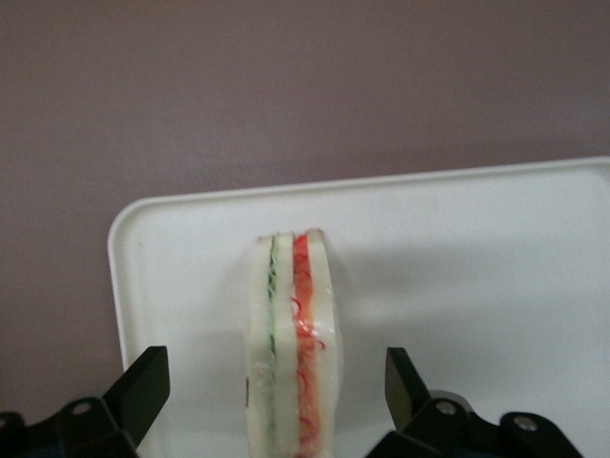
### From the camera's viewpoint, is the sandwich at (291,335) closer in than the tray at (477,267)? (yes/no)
Yes

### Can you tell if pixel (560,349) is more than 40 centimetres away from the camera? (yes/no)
No

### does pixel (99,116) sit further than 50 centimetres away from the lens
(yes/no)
No

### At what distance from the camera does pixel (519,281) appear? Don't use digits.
Twenty-seven centimetres

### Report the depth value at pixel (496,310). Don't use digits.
Twenty-seven centimetres

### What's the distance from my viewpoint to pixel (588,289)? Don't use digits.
Twenty-seven centimetres

